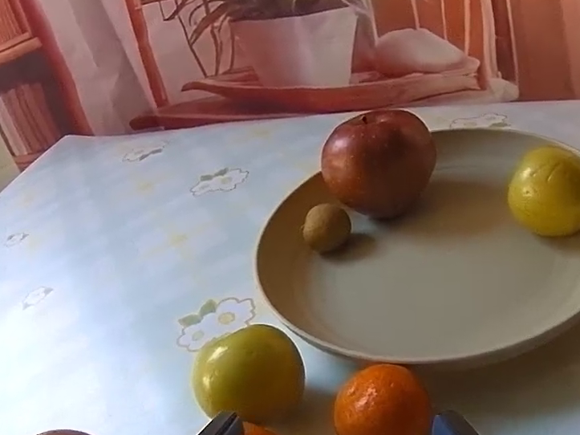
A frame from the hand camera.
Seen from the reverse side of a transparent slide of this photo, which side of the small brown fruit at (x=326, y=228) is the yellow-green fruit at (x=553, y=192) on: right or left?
left

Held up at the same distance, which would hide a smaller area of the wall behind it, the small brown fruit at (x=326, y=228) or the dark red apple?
the small brown fruit

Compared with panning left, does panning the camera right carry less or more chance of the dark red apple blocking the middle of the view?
more

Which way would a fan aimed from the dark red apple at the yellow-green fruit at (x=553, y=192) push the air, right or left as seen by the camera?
right

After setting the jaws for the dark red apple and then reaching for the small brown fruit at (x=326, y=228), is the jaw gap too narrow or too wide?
too wide

